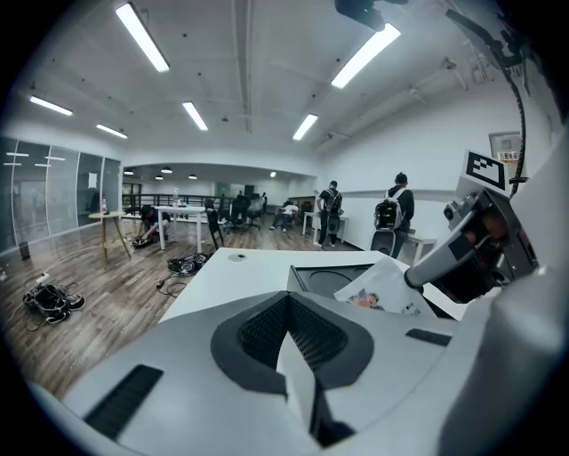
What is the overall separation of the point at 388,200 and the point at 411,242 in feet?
2.176

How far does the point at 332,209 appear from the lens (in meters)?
2.976

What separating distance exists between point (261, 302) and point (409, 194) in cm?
194.9

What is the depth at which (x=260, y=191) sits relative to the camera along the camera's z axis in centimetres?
487.9

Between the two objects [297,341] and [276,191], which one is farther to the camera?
[276,191]

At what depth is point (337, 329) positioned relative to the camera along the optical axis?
0.054 meters

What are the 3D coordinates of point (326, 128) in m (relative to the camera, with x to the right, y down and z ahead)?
(1.103, -2.633, 3.090)

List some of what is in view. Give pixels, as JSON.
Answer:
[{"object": "white packet", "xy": [382, 289]}]

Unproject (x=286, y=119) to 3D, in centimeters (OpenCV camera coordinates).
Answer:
(2.1, -280.5, 300.8)

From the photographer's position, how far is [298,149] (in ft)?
13.519

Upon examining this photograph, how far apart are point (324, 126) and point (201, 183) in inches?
170.55

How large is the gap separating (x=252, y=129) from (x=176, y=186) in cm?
333.1

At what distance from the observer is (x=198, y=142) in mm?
3250

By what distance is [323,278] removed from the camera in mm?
237

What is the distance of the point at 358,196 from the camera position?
9.744 feet

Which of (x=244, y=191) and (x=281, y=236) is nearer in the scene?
(x=281, y=236)

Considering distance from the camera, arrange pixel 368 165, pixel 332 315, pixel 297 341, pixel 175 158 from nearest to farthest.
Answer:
pixel 332 315 < pixel 297 341 < pixel 368 165 < pixel 175 158

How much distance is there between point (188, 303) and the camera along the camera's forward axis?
20.7 centimetres
